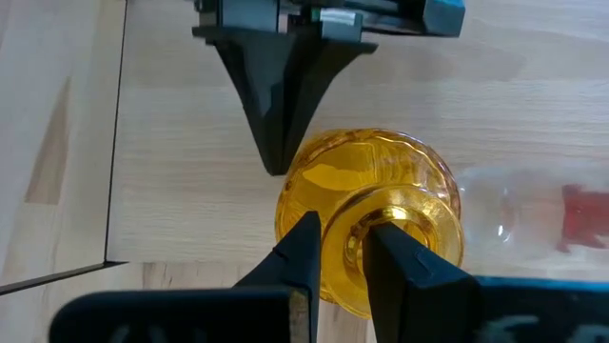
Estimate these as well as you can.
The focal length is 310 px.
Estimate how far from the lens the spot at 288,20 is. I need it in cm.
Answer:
14.1 cm
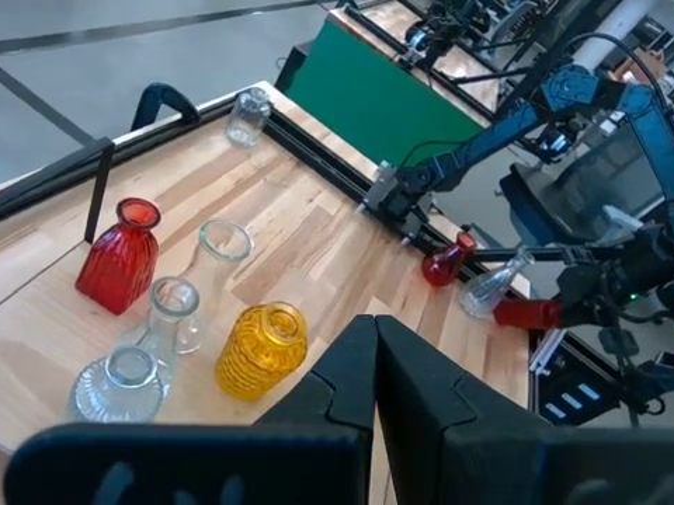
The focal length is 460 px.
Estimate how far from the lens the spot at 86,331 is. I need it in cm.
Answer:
41.6 cm
